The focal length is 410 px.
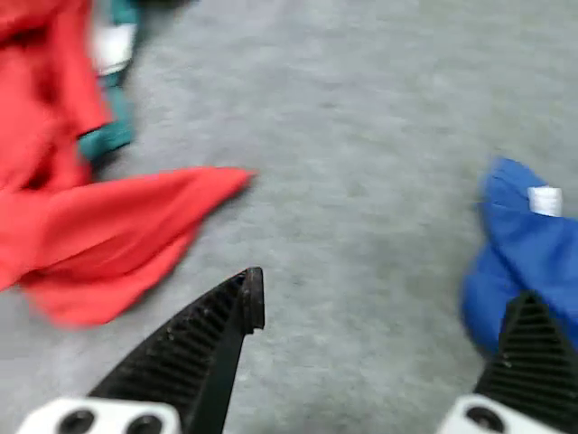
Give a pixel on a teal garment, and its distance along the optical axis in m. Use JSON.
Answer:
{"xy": [109, 136], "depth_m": 0.263}

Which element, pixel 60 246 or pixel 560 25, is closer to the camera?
pixel 60 246

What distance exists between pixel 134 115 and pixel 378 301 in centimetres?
19.8

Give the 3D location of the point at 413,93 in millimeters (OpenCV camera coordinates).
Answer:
(89, -79, 273)

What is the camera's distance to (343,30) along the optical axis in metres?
0.280

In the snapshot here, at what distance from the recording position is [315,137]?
0.269 metres

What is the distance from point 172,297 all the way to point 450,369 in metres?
0.176

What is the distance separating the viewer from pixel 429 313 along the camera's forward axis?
25.6cm

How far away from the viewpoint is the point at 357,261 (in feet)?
0.850

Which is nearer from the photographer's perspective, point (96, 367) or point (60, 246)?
point (60, 246)

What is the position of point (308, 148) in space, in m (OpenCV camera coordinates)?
(0.020, -0.042, 0.268)

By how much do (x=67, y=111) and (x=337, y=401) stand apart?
0.791 feet

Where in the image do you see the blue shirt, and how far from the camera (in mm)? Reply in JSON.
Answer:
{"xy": [519, 245], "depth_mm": 242}

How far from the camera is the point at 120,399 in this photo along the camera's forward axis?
0.080 meters

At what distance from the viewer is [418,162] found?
267mm

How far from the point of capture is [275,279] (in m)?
0.257

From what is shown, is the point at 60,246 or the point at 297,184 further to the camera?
the point at 297,184

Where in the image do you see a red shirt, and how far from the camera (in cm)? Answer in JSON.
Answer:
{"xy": [100, 235], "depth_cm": 22.0}

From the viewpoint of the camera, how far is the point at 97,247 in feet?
0.723
